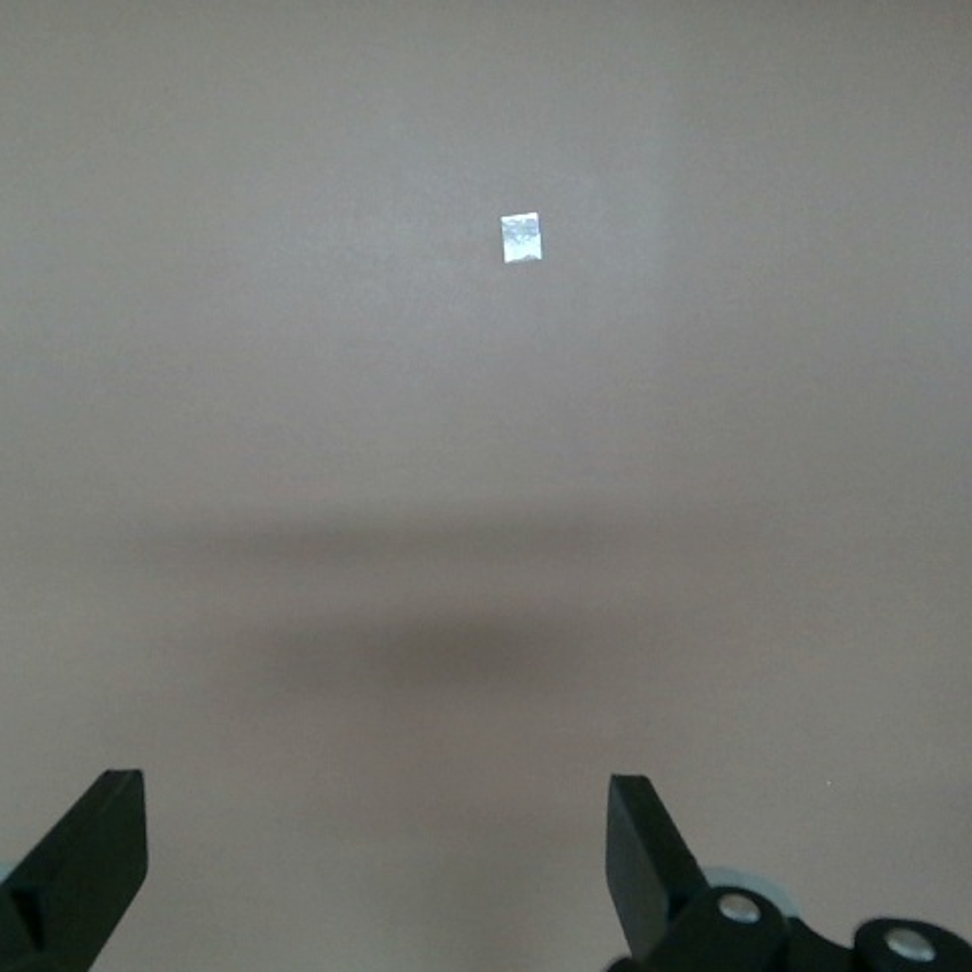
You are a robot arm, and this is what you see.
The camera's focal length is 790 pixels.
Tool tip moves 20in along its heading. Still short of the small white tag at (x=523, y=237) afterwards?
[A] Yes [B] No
B
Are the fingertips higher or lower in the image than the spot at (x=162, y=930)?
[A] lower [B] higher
B
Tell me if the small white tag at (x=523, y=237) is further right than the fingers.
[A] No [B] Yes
B
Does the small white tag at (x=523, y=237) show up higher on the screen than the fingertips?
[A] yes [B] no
A
